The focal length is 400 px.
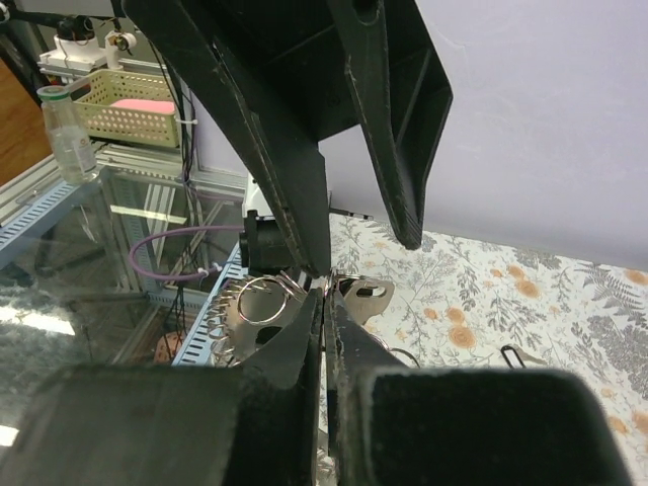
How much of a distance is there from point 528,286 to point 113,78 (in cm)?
111.2

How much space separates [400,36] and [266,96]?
0.06m

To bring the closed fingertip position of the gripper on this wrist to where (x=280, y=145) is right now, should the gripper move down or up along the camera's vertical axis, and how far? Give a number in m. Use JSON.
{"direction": "up", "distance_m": 0.060}

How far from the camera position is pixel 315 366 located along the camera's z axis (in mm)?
78

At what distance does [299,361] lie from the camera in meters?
0.08

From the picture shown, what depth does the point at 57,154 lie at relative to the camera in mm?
710

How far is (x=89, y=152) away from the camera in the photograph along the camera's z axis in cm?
73.2

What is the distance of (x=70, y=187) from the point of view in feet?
2.40

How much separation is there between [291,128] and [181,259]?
1.668 feet

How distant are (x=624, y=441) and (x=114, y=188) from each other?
0.90 metres

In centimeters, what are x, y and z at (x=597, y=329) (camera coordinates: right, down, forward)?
(42.1, 12.8, 61.1)

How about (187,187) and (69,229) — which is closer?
(69,229)

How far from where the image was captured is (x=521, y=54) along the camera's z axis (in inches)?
24.07

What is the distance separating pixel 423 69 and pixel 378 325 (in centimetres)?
46.0

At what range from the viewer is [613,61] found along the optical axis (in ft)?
1.96

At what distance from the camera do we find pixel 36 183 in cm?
73.6

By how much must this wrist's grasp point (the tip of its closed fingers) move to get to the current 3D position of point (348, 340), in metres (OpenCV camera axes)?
(0.006, 0.004, -0.055)

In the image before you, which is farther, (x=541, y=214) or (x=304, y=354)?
(x=541, y=214)

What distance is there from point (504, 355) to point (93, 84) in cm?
109.1

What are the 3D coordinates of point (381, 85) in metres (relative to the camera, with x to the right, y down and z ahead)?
(0.017, -0.052, 0.127)

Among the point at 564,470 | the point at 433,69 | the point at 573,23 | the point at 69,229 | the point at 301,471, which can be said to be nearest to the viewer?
the point at 564,470

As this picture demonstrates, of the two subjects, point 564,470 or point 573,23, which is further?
point 573,23

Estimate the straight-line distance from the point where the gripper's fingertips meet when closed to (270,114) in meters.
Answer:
0.08

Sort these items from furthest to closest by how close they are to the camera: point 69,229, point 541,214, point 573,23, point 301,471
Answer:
point 541,214 > point 69,229 > point 573,23 > point 301,471

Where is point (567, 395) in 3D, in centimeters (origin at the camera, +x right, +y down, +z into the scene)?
(2.0, 1.2, 3.3)

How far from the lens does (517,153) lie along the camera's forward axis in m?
0.71

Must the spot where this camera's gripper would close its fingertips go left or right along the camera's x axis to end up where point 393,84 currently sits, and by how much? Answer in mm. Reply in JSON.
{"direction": "right", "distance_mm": 26}
